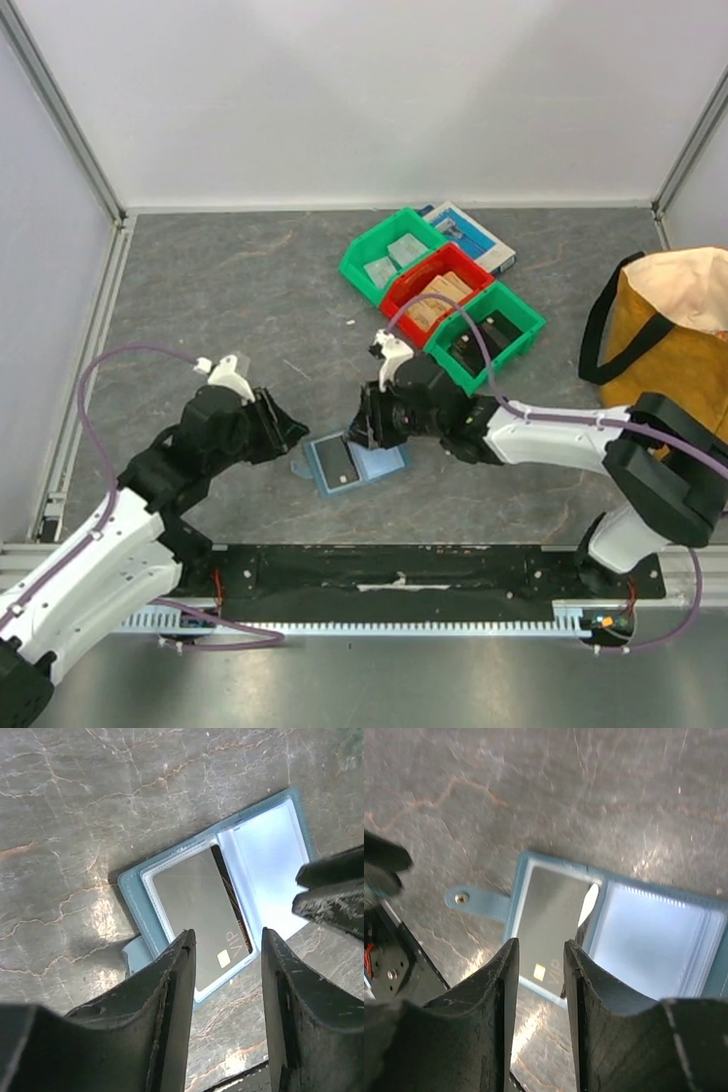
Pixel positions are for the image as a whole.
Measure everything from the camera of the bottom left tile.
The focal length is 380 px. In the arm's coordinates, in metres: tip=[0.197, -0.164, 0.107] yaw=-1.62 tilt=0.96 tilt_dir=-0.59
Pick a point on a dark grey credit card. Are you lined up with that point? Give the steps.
Dark grey credit card: at (202, 915)
Where the gripper would land if it went straight down: (132, 913)
Offset right in the image ≈ 0.046 m
Offset up in the image ≈ -0.006 m
Image right, in the arm's axes = (cos(yaw), sin(yaw)) = (cos(-1.62), sin(-1.62)) = (-0.049, -0.999)
Image up, in the arm's axes = (-sin(yaw), cos(yaw)) = (0.999, -0.049)
Move = offset right · image right + offset up · image up = 0.046 · (-0.049, -0.999) + (-0.006) · (0.999, -0.049) = (-0.008, -0.046) m
Goal = tip + move = (0.197, -0.164) + (-0.008, -0.046) = (0.189, -0.210) m
Length of the move = √((-0.008)² + (-0.046)²) = 0.047 m
Lined up (within 0.02 m)? 0.047 ≥ 0.02, so no
